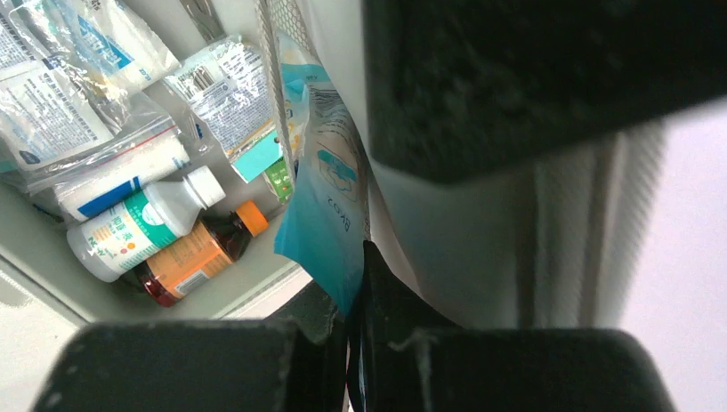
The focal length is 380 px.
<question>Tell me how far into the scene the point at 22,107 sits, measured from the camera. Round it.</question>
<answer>20 cm.</answer>
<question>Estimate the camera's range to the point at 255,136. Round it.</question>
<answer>29 cm.</answer>
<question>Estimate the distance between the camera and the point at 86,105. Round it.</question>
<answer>22 cm.</answer>
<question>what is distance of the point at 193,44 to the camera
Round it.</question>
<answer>26 cm.</answer>
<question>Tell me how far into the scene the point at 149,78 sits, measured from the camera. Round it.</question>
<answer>24 cm.</answer>
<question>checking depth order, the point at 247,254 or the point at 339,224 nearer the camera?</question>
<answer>The point at 339,224.</answer>
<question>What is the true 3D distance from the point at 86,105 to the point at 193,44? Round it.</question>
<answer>8 cm.</answer>
